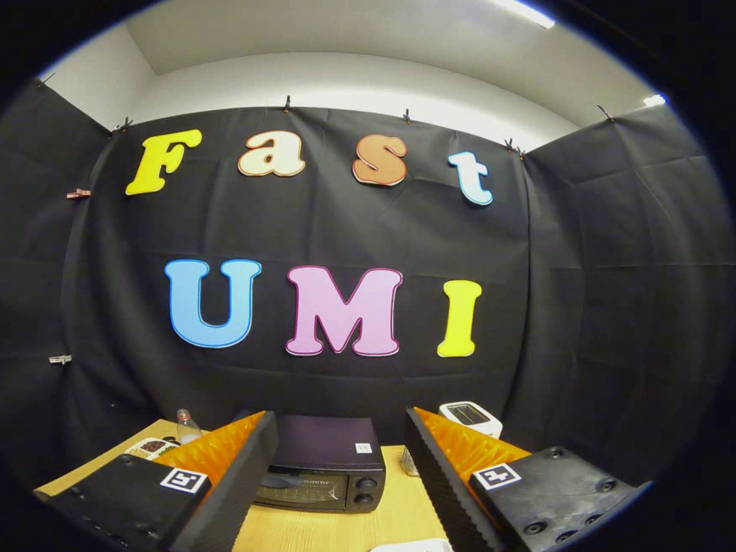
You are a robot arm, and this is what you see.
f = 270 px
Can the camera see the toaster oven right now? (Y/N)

Y

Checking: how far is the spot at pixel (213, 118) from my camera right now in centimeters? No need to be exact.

77

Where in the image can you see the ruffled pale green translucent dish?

can't see any ruffled pale green translucent dish

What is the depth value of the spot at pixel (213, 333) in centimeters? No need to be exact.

71

